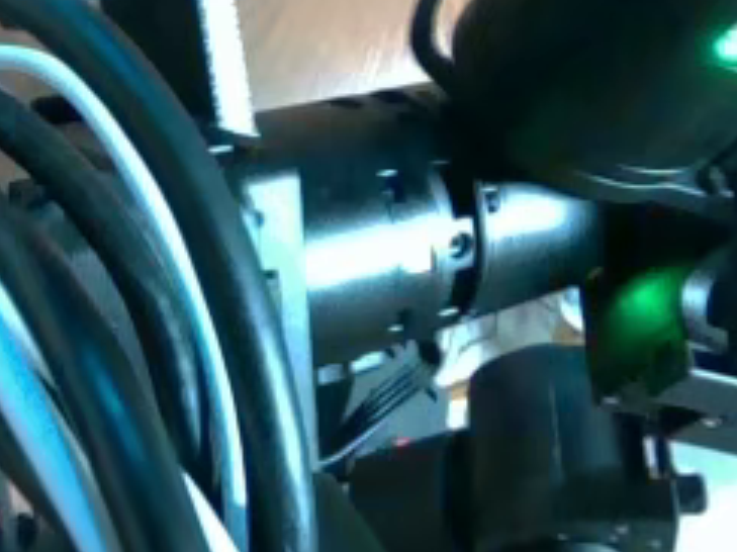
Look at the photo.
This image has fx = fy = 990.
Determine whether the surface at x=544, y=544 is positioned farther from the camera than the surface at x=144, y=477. Yes.
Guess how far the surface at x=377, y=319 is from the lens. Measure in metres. Roughly 0.19m.
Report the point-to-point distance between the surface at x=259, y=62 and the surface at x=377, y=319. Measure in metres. Roughly 0.40m.
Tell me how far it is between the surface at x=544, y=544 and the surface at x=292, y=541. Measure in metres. Roughly 0.30m.
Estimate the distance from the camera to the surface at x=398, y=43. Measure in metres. Roughly 0.72m.
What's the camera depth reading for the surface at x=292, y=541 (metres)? Roughly 0.07m.
